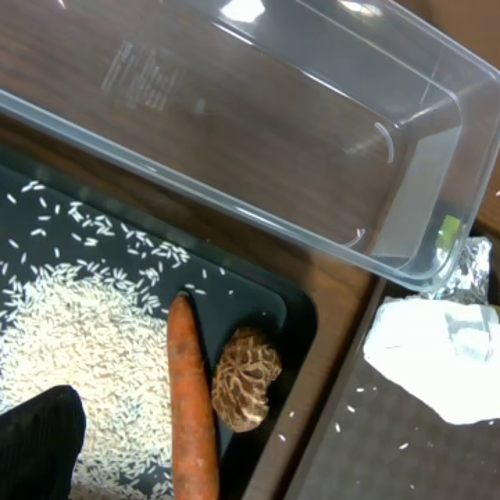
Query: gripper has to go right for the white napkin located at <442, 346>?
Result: Yep
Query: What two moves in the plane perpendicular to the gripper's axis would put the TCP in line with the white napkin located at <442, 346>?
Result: 3.9 inches to the right, then 4.8 inches down
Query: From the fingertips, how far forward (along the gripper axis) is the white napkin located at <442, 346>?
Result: Approx. 7.0 inches
